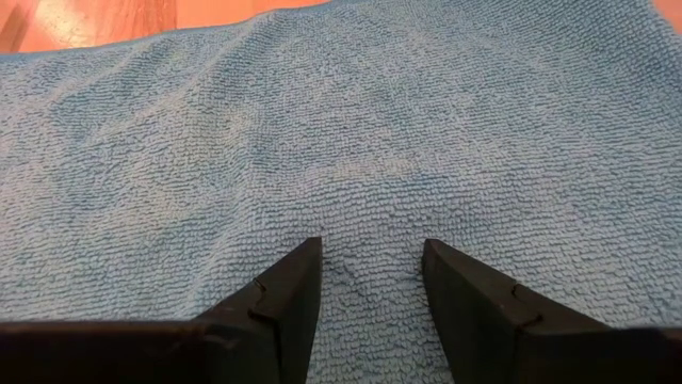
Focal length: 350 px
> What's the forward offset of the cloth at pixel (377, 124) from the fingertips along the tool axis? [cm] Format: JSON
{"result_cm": 3.6}
